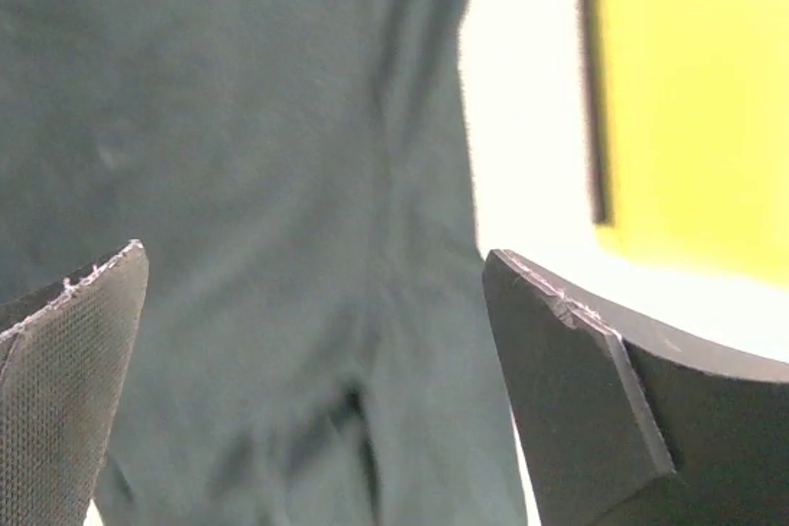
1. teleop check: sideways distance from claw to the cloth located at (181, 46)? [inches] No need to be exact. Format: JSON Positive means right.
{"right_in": -2}
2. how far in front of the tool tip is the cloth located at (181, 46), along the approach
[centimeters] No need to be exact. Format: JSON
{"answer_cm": 11}
